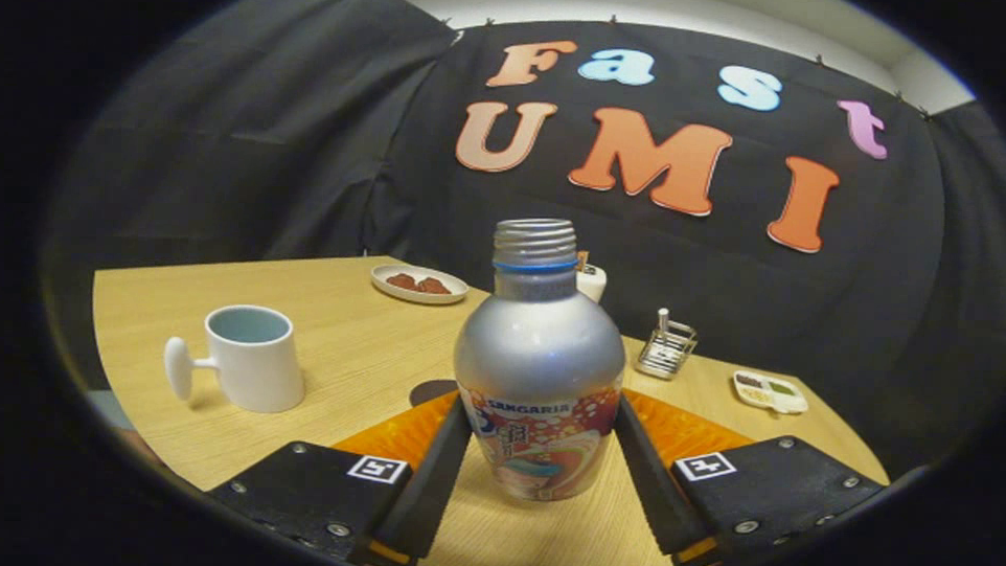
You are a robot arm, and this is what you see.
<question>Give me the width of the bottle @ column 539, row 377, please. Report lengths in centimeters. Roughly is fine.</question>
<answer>~6 centimeters.</answer>
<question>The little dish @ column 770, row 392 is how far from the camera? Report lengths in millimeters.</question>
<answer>~518 millimeters.</answer>
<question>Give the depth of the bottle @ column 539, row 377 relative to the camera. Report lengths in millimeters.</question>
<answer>~102 millimeters.</answer>
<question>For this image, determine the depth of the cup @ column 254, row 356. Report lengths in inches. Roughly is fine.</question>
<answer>~8 inches.</answer>
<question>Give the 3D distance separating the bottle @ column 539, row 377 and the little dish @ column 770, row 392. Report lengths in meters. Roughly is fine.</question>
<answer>~0.66 meters.</answer>
